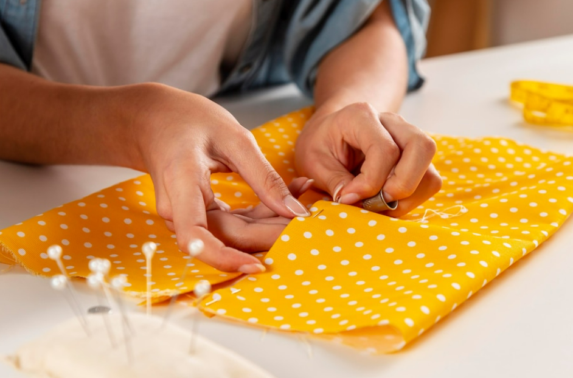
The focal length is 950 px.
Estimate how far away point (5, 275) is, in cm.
49.5
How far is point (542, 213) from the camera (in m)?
0.54
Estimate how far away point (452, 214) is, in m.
0.56
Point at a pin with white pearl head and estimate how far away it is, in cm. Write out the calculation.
Location: (125, 321)
Edge pixels: (117, 276), (131, 363)
Apparent size = √((131 - 117)² + (363 - 276)²) = 88 px
Real size ≈ 3.8 cm
Distance from the camera = focal length × real size / apparent size = 950 × 3.8 / 88 = 41.0 cm
